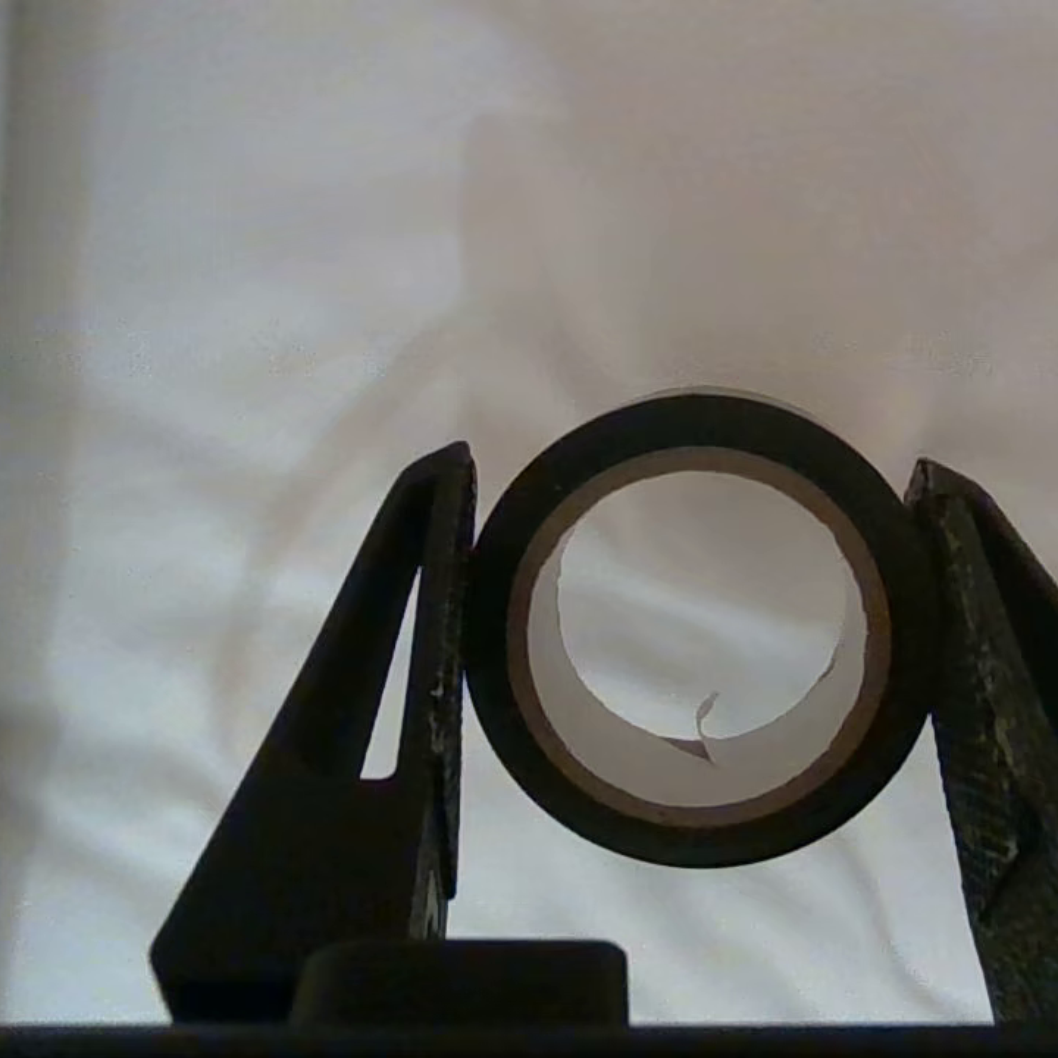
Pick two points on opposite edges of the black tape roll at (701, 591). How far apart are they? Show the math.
Actual span ≈ 5.8 cm
Endpoints: (690, 868), (710, 394)
Apparent span = √((710 - 690)² + (868 - 394)²) = 474 px
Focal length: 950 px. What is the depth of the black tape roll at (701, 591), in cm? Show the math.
Distance = focal length × actual span / apparent span = 950 × 5.8 / 474 = 11.6 cm
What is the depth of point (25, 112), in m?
0.172
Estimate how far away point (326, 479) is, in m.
0.177
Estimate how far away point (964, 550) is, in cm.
10.5
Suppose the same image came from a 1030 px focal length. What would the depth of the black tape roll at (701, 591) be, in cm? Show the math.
Distance = focal length × actual span / apparent span = 1030 × 5.8 / 474 = 12.6 cm
